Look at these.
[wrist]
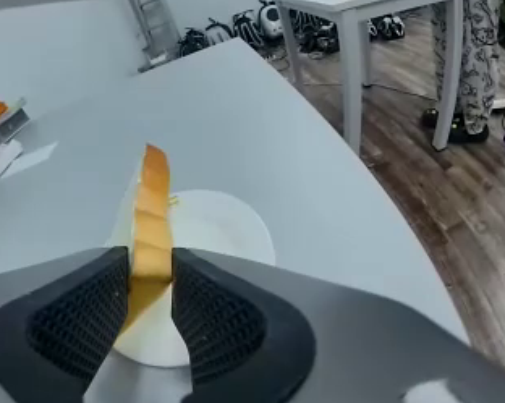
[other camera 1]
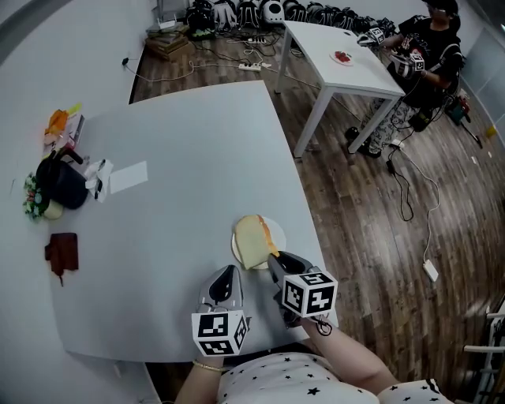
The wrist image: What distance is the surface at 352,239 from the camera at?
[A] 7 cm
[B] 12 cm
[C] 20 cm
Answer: [C] 20 cm
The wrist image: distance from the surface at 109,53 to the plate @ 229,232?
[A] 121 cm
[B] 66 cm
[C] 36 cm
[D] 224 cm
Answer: [D] 224 cm
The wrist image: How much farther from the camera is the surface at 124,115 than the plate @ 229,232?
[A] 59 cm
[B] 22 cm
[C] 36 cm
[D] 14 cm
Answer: [B] 22 cm
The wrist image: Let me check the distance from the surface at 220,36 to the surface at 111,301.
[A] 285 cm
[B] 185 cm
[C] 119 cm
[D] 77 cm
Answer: [A] 285 cm
